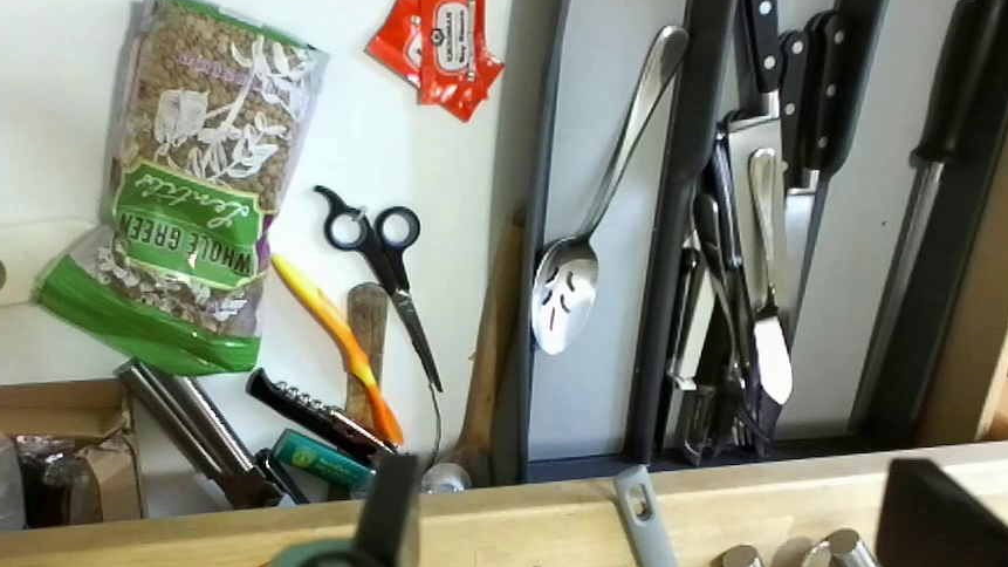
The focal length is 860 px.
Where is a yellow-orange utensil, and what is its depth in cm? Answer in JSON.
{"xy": [308, 293], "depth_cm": 56.5}
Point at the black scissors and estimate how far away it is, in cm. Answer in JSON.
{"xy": [381, 246], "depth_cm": 56.9}
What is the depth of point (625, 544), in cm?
48.5
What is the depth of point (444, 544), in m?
0.460
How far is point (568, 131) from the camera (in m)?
0.552
